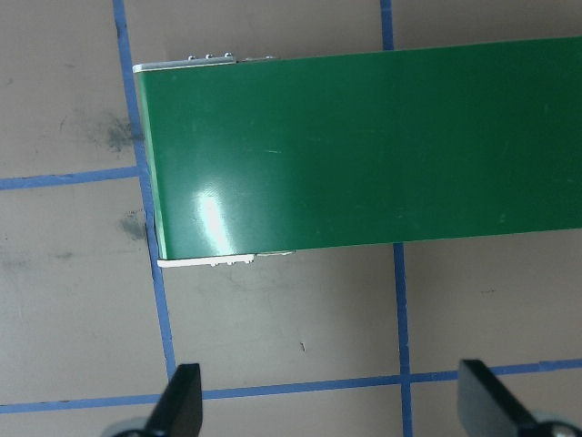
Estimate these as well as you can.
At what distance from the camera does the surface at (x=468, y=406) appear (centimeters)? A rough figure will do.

14 centimeters

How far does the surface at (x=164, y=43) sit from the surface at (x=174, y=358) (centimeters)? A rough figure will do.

31 centimeters

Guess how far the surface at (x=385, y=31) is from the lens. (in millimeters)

387 millimeters

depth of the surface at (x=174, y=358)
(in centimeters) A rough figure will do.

44 centimeters

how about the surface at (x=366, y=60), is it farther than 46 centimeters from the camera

No

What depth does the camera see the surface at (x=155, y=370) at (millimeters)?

440 millimeters

